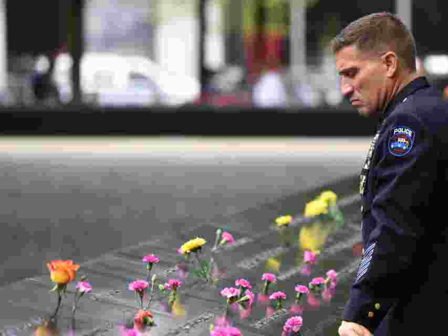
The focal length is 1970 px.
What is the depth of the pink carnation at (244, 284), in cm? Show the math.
Endpoints: (235, 281), (251, 285)
Real size ≈ 5.7 cm
Size in pixels = √((251 − 235)² + (285 − 281)²) = 16 px
Depth = focal length × real size / size in pixels = 1970 × 5.7 / 16 = 701.8 cm
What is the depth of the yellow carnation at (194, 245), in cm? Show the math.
Endpoints: (178, 250), (206, 241)
Real size ≈ 10.7 cm
Size in pixels = √((206 − 178)² + (250 − 241)²) = 29 px
Depth = focal length × real size / size in pixels = 1970 × 10.7 / 29 = 726.9 cm
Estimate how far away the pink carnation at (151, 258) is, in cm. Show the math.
Endpoints: (142, 258), (159, 259)
Real size ≈ 6.0 cm
Size in pixels = √((159 − 142)² + (259 − 258)²) = 17 px
Depth = focal length × real size / size in pixels = 1970 × 6.0 / 17 = 695.3 cm
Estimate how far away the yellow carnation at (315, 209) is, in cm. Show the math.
Endpoints: (303, 210), (327, 210)
Real size ≈ 12.1 cm
Size in pixels = 327 − 303 = 24 px
Depth = focal length × real size / size in pixels = 1970 × 12.1 / 24 = 993.2 cm
